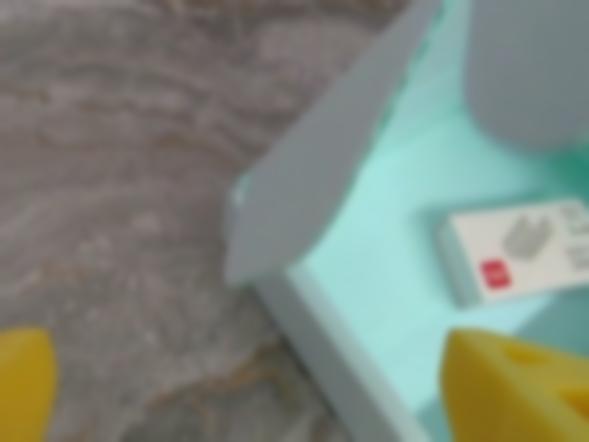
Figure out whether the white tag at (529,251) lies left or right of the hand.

right

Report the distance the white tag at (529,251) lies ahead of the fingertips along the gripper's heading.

~8.3 centimeters

